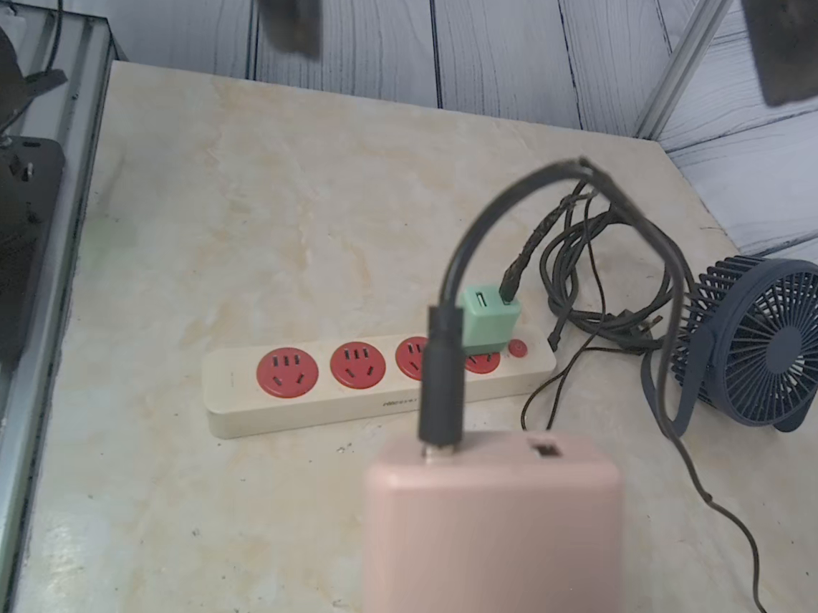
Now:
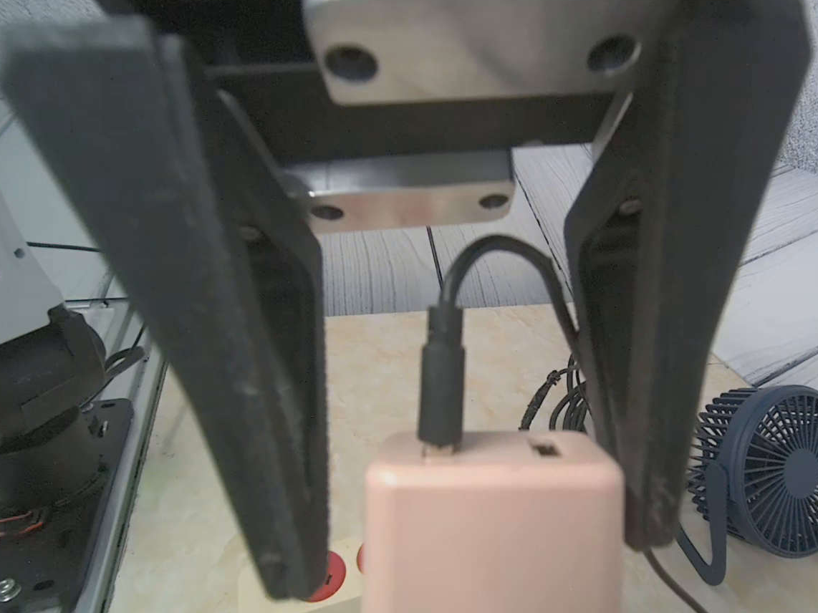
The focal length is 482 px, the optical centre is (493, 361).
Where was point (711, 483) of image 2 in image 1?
[696, 346]
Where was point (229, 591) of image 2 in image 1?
[192, 375]
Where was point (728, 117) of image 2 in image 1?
moved
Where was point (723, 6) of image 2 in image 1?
moved
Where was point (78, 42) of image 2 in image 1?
moved
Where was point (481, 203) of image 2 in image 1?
moved
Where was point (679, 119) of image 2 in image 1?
moved
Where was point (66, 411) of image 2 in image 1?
out of view
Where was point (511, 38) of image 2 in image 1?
out of view
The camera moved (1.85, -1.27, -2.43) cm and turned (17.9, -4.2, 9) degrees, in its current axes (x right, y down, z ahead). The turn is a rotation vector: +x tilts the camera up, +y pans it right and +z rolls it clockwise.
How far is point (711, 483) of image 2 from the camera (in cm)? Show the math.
Same point in image 1: (696, 346)
Lens distortion: small, but non-square pixels can throw off triangulation
Depth by eye ≈ 36.8 cm
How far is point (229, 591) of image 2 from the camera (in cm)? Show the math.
Same point in image 1: (192, 375)
Lens distortion: small, but non-square pixels can throw off triangulation
Depth by eye ≈ 33.3 cm
